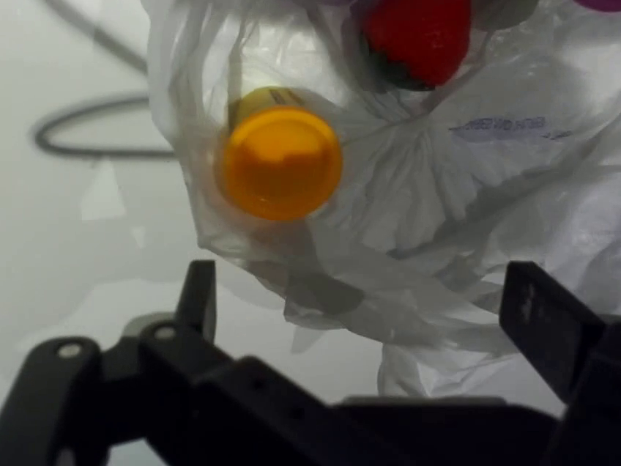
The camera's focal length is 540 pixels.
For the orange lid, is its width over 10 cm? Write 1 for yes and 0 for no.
0
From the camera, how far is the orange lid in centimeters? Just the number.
22.7
